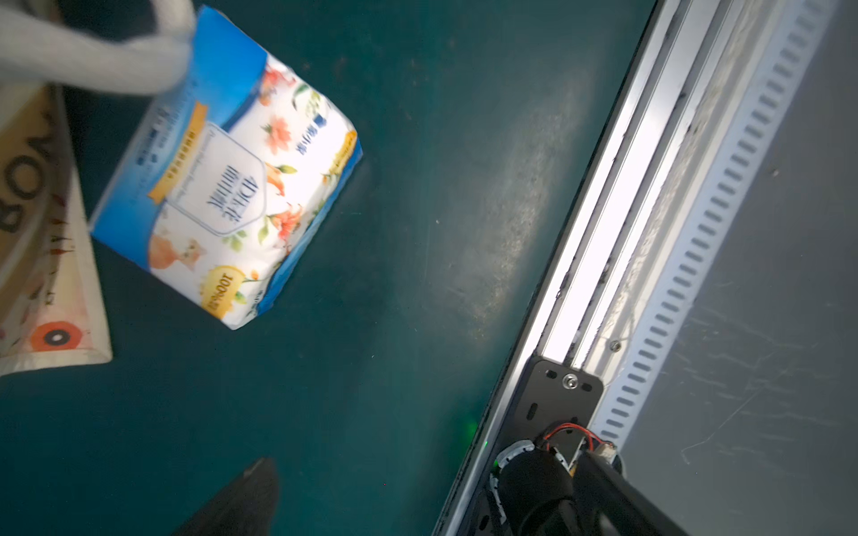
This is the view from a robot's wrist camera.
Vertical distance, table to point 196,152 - 8 centimetres.
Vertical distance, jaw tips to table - 15 centimetres.
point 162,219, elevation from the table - 8 centimetres.
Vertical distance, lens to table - 24 centimetres.
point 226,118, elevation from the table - 7 centimetres.
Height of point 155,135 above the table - 7 centimetres.
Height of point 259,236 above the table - 7 centimetres.
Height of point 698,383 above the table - 0 centimetres.
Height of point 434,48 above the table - 0 centimetres.
